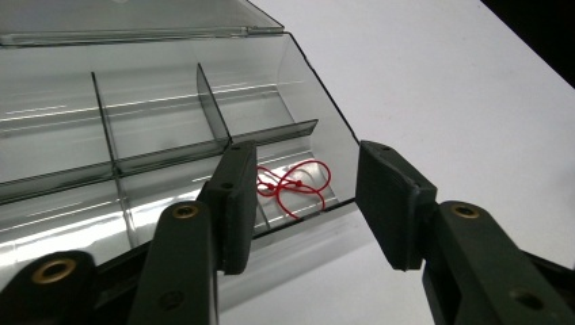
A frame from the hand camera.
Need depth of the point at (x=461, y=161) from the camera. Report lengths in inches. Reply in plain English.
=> The range from the camera to the point at (x=461, y=161) is 9.7 in.
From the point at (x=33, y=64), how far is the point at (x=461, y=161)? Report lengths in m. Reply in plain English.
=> In the real scene, the point at (x=33, y=64) and the point at (x=461, y=161) are separated by 0.307 m, point to point.
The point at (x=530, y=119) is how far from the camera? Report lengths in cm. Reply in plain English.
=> The camera sees the point at (x=530, y=119) at a depth of 31.9 cm.
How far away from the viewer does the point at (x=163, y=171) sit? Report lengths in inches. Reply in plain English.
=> The point at (x=163, y=171) has a depth from the camera of 6.5 in.
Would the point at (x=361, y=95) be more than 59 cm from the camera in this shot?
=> No.
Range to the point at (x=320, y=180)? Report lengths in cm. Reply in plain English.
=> The distance between the lens and the point at (x=320, y=180) is 19.4 cm.
